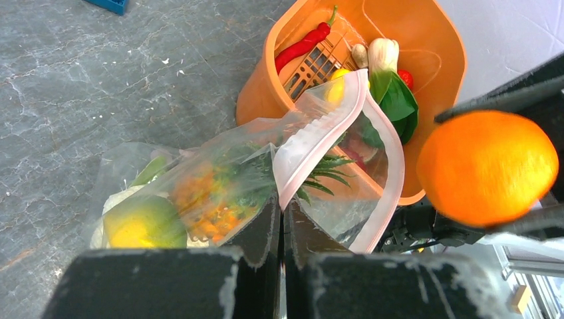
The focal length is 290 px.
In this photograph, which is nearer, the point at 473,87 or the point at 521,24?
the point at 521,24

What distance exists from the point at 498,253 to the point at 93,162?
877mm

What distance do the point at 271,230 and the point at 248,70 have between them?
419 millimetres

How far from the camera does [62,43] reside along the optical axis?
350 mm

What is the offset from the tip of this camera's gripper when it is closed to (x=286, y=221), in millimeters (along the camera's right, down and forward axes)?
(2, 4, -45)

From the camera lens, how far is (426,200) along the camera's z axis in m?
0.588

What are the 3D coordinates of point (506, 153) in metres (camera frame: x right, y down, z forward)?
(0.119, -0.004, 0.154)

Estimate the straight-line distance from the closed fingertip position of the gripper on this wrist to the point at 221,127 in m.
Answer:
0.302

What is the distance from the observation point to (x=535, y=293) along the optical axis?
74.3 centimetres

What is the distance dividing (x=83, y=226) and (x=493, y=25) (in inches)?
32.18

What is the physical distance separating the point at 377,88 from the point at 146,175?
37.2 cm

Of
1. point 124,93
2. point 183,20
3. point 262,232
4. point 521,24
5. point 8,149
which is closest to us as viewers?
point 262,232

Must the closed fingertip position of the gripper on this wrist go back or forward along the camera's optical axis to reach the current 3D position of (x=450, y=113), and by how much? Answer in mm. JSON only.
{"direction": "forward", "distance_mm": 37}

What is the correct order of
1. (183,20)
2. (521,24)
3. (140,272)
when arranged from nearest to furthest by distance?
(140,272) < (183,20) < (521,24)

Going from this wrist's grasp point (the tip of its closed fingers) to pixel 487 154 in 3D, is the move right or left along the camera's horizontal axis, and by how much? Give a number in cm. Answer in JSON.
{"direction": "right", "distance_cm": 11.3}

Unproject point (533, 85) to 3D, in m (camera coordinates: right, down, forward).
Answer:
(0.156, -0.048, 0.180)

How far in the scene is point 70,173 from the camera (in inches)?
12.85

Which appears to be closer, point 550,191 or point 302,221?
point 302,221

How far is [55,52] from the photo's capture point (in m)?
0.345

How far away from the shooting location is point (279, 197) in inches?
5.10

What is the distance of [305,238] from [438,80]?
533 millimetres

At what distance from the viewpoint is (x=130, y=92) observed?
0.376 meters

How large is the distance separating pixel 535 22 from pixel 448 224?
1.467ft

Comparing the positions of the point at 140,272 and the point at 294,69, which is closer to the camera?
the point at 140,272

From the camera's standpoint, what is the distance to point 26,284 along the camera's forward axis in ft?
0.952

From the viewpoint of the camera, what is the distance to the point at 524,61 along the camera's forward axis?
58.9 cm

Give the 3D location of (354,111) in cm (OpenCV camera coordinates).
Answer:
(4.1, -3.0, 17.6)
